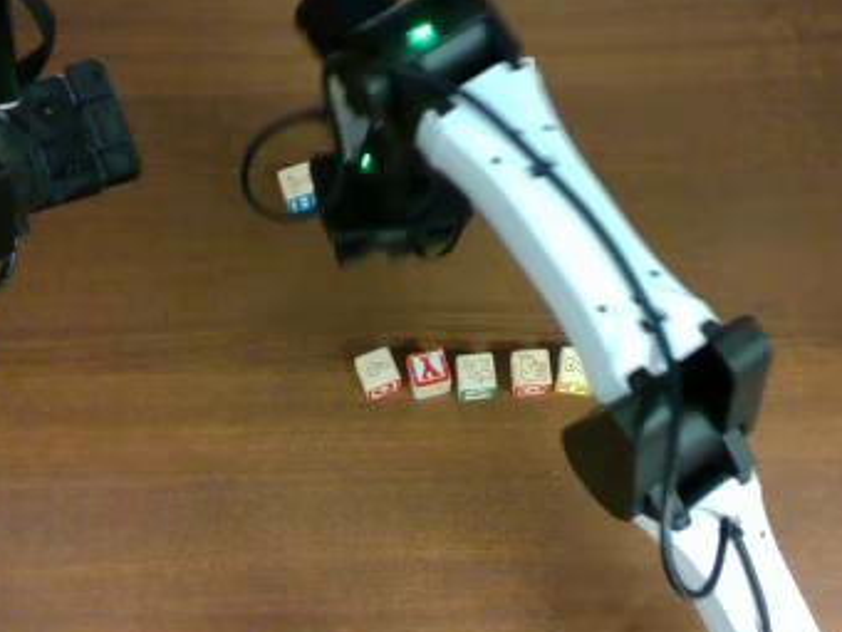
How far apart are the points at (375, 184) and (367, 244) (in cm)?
4.7
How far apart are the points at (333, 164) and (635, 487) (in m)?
0.298
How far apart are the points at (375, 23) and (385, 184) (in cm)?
13.6
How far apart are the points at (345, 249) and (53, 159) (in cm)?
21.6
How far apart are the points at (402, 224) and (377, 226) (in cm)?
1.7
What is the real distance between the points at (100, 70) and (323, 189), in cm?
17.3
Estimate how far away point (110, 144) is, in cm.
62.5
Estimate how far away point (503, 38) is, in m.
0.589
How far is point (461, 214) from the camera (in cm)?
75.8
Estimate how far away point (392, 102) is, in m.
0.596
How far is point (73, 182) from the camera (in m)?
0.607
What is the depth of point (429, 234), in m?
0.757
